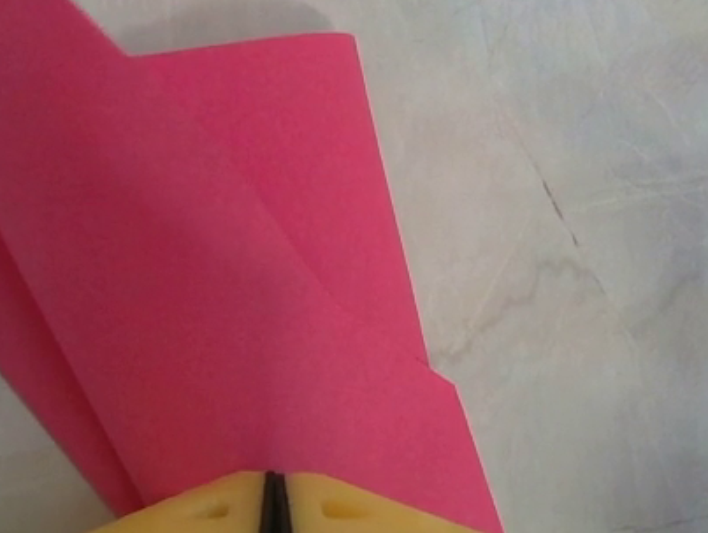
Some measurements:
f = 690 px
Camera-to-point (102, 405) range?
8.2 cm.

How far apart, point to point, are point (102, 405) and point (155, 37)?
5.0 cm.

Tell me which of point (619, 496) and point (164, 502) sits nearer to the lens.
Point (164, 502).

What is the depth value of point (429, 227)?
12.7 cm.

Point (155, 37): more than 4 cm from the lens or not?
Yes.

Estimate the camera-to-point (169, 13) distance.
9.3 cm.

